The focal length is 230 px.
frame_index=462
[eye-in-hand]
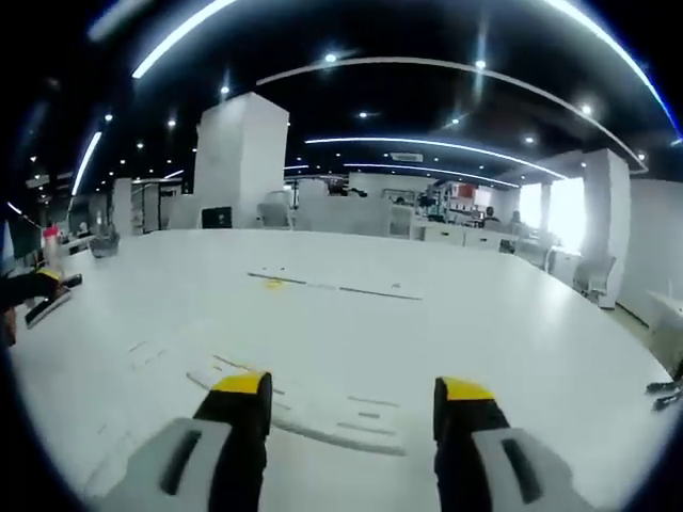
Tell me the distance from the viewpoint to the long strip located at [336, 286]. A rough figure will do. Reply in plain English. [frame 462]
The long strip located at [336, 286] lies at roughly 302 millimeters from the camera.
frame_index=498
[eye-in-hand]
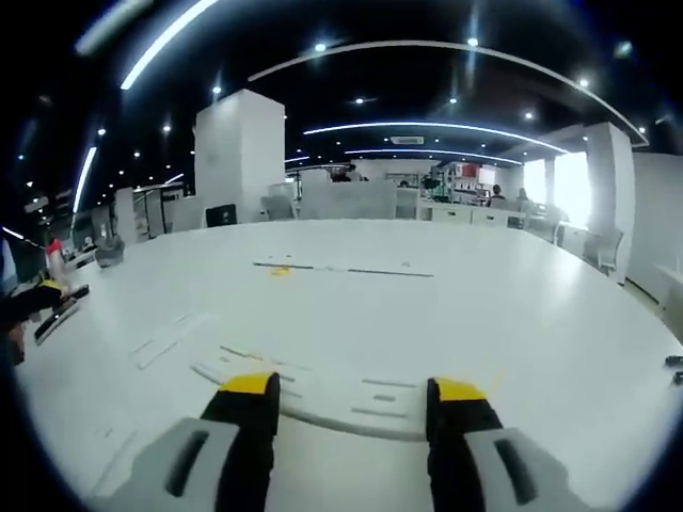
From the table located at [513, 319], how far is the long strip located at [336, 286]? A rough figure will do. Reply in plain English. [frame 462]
The segment joining the table located at [513, 319] and the long strip located at [336, 286] has a length of 233 millimeters.
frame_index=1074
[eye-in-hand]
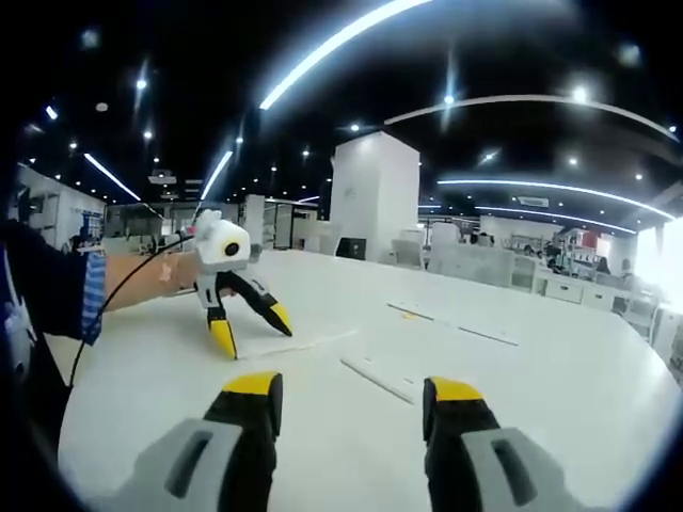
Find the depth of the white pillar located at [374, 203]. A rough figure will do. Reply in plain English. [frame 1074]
The white pillar located at [374, 203] lies at roughly 2992 millimeters from the camera.
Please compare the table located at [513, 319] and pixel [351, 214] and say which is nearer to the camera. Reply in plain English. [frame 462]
Checking the table located at [513, 319] against pixel [351, 214], the one with less depth is the table located at [513, 319].
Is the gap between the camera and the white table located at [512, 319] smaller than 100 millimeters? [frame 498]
No
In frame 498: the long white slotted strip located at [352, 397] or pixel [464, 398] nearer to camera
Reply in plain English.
In the comparison between the long white slotted strip located at [352, 397] and pixel [464, 398], the closer to the camera is pixel [464, 398].
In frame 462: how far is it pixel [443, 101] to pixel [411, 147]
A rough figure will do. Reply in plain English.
In the real scene, pixel [443, 101] and pixel [411, 147] are separated by 1813 millimeters, point to point.
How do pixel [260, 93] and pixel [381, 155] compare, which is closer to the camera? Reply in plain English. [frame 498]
Comparing pixel [260, 93] and pixel [381, 155], the smaller distance from the camera belongs to pixel [260, 93].
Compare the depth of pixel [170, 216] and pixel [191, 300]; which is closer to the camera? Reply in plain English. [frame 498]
Out of pixel [170, 216] and pixel [191, 300], closest to the camera is pixel [191, 300].
